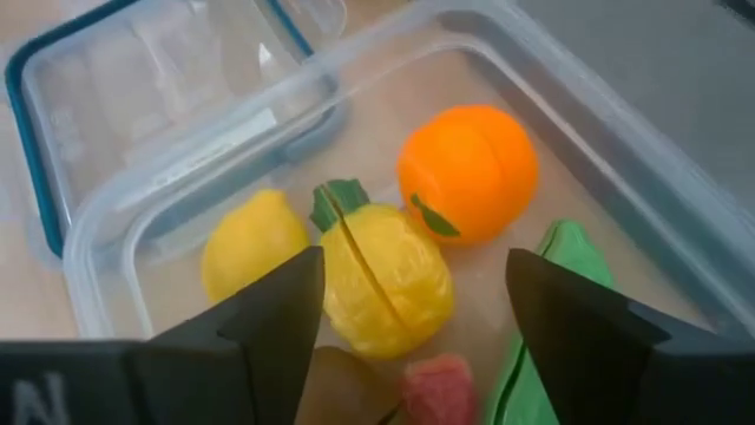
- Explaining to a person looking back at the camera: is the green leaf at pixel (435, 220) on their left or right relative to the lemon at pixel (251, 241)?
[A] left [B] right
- [A]
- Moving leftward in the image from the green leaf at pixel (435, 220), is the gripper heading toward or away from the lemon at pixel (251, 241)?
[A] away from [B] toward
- [B]
